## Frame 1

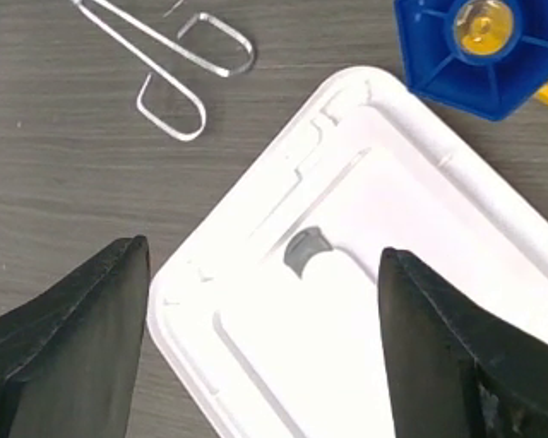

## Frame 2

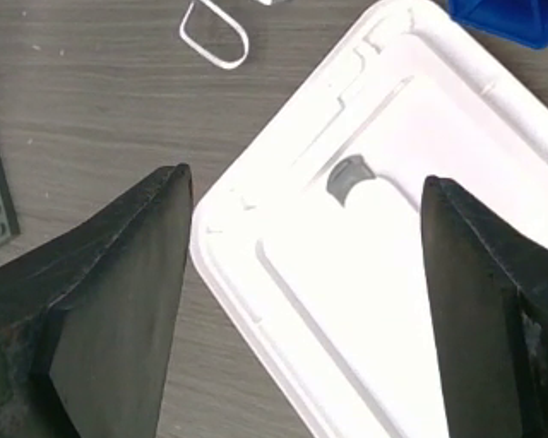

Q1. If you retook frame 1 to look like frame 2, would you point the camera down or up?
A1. down

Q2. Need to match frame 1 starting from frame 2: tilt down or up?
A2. up

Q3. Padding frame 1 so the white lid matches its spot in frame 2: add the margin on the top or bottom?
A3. bottom

